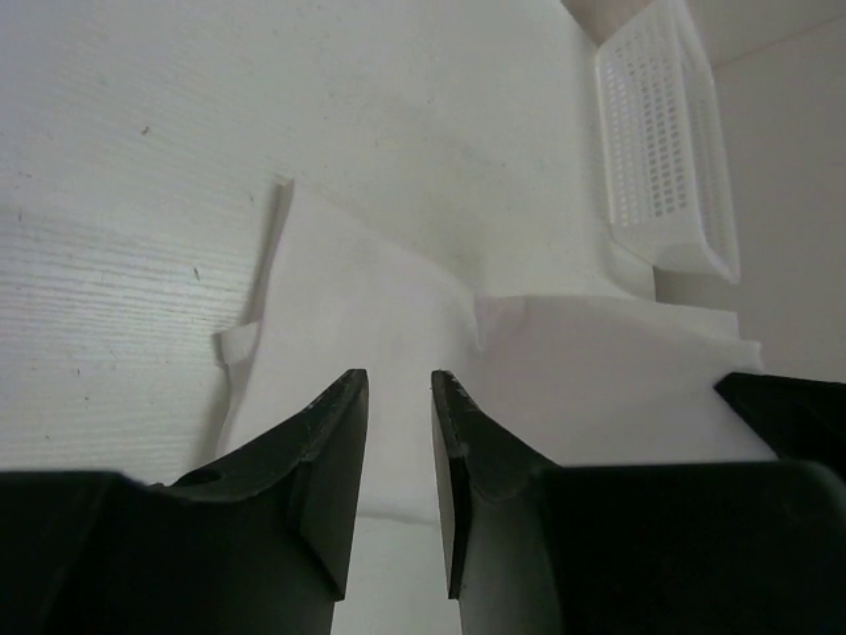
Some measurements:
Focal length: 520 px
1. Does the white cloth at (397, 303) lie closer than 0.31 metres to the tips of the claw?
Yes
